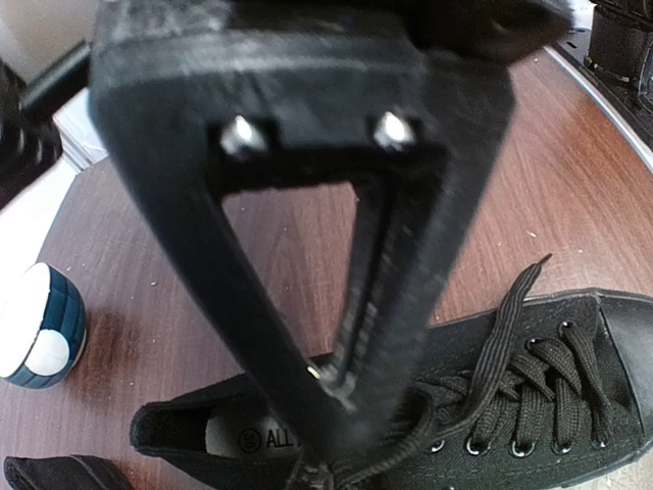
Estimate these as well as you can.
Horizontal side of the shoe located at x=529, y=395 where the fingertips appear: left
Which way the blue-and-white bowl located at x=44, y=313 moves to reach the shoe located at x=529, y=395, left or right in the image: right.
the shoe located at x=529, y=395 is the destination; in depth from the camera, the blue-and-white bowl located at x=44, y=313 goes closer
